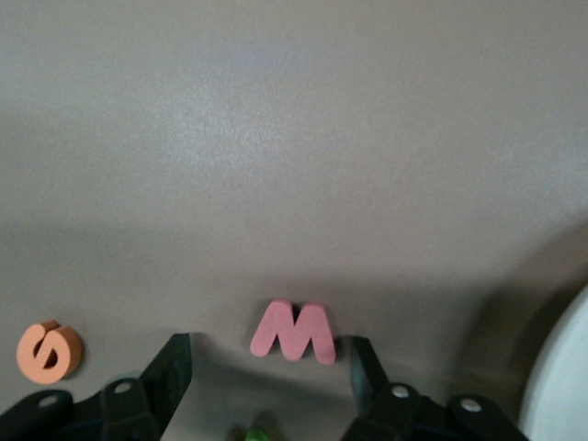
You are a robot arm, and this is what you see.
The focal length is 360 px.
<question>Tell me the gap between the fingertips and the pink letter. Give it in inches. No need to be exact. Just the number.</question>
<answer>1</answer>
